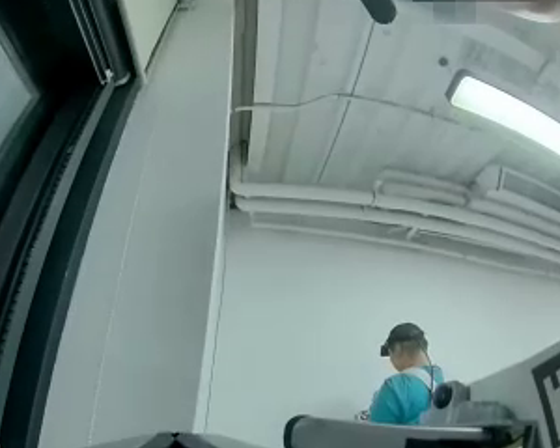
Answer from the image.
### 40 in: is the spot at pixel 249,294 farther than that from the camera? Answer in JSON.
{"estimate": true}

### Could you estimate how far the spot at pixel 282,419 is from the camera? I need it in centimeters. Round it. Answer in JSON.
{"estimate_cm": 166}

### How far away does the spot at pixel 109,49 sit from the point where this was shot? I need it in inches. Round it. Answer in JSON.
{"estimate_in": 20}

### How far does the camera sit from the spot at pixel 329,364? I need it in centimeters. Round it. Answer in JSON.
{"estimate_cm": 194}

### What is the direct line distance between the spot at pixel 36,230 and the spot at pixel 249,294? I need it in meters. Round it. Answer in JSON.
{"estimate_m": 1.85}

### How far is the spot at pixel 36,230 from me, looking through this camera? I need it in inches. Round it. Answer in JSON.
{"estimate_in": 12}

